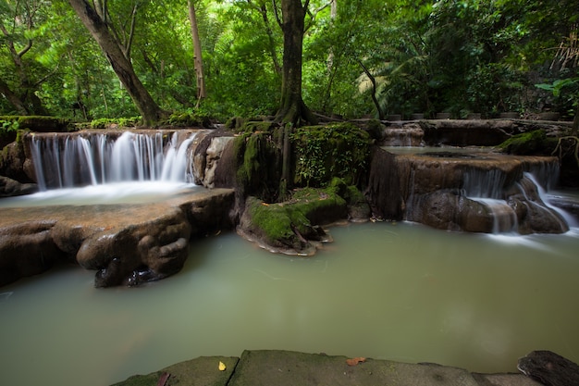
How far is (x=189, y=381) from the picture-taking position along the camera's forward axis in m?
1.66

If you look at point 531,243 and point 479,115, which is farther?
point 479,115

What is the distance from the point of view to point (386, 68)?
13.0 meters

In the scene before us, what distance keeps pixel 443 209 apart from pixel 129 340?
5.25 metres

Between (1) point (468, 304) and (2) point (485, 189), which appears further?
(2) point (485, 189)

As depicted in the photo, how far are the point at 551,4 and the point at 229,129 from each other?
267 inches

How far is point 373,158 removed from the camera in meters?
6.00

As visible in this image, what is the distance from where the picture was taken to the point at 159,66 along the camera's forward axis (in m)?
13.7

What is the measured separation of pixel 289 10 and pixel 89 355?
7280mm

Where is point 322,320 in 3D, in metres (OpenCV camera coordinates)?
(0.34, 1.31, 2.70)

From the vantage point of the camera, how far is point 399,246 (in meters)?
4.33

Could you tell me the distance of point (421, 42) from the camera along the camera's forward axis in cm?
1198

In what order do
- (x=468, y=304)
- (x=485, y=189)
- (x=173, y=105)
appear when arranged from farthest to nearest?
1. (x=173, y=105)
2. (x=485, y=189)
3. (x=468, y=304)

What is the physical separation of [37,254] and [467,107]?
46.6ft

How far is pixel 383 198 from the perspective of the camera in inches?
225

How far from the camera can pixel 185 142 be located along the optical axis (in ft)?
20.8

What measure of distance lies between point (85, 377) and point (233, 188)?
12.0 ft

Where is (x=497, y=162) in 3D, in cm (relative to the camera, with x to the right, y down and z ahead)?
(413, -61, 526)

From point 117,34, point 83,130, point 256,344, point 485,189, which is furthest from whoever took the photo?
point 117,34

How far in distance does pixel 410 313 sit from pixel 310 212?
2.54m

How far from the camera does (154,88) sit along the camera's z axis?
1123 centimetres

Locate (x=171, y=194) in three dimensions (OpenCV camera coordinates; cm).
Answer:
(-223, 4, 501)
